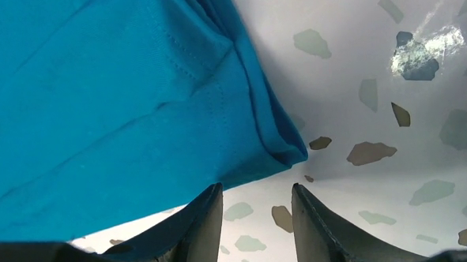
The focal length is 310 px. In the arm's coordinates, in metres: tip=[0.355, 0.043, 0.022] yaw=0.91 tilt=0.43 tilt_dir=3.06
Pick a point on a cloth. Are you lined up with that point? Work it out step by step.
Cloth: at (139, 102)
Where the gripper would land: (260, 182)
Error right in the image ~ -0.059 m
Error up in the image ~ 0.037 m
Image right, in the arm's axes = (cos(yaw), sin(yaw)) = (cos(0.91), sin(0.91)) = (0.614, 0.790)
Image up, in the arm's axes = (-sin(yaw), cos(yaw)) = (-0.790, 0.614)
Move = error right * image right + error up * image up = -0.059 * (0.614, 0.790) + 0.037 * (-0.790, 0.614) = (-0.065, -0.024) m
Target = tip + move = (0.355, 0.043) + (-0.065, -0.024) = (0.290, 0.019) m
Distance to move = sqrt((-0.065)**2 + (-0.024)**2) = 0.069 m
Lined up (within 0.02 m)? 0.069 >= 0.02, so no
